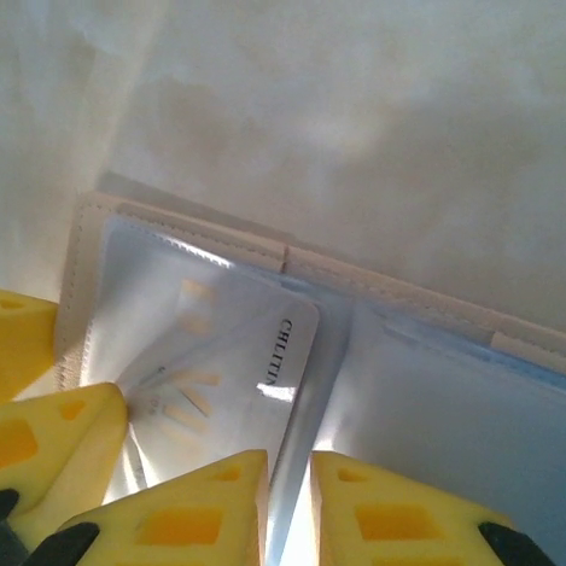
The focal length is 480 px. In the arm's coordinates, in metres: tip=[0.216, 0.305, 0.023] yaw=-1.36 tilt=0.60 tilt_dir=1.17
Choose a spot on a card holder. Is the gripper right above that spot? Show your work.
Card holder: at (403, 389)
Going straight down, the gripper lands at: (304, 462)
Offset right in the image ≈ 0.020 m
Offset up in the image ≈ 0.017 m
Image right, in the arm's axes = (cos(yaw), sin(yaw)) = (cos(-1.36), sin(-1.36)) = (0.209, -0.978)
Image up, in the arm's axes = (-sin(yaw), cos(yaw)) = (0.978, 0.209)
Move = offset right × image right + offset up × image up = 0.020 × (0.209, -0.978) + 0.017 × (0.978, 0.209) = (0.021, -0.016) m
Target = tip + move = (0.216, 0.305) + (0.021, -0.016) = (0.237, 0.289) m
Length of the move = √(0.021² + (-0.016)²) = 0.026 m
Lined up (within 0.02 m)? 0.026 ≥ 0.02, so no
